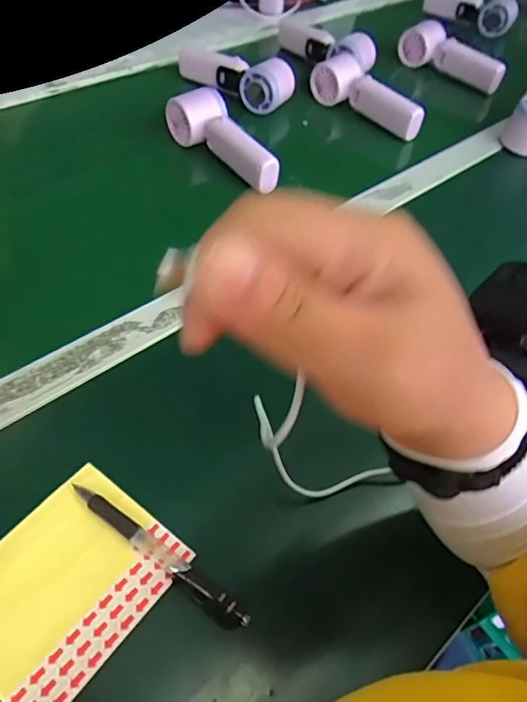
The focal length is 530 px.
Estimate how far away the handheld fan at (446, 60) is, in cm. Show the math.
Opposite edges: (401, 36), (505, 73)
Physical span parallel to the image plane ≈ 17.8 cm
Apparent span = √((505 - 401)² + (73 - 36)²) = 110 px
Depth = focal length · physical span / apparent span = 530 · 17.8 / 110 = 85.8 cm
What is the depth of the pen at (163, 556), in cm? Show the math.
Opposite edges: (88, 489), (244, 627)
Physical span parallel to the image plane ≈ 13.0 cm
Apparent span = √((244 - 88)² + (627 - 489)²) = 208 px
Depth = focal length · physical span / apparent span = 530 · 13.0 / 208 = 33.1 cm
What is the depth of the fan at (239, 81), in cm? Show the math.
Opposite edges: (179, 74), (296, 86)
Physical span parallel to the image plane ≈ 16.1 cm
Apparent span = √((296 - 179)² + (86 - 74)²) = 118 px
Depth = focal length · physical span / apparent span = 530 · 16.1 / 118 = 72.3 cm
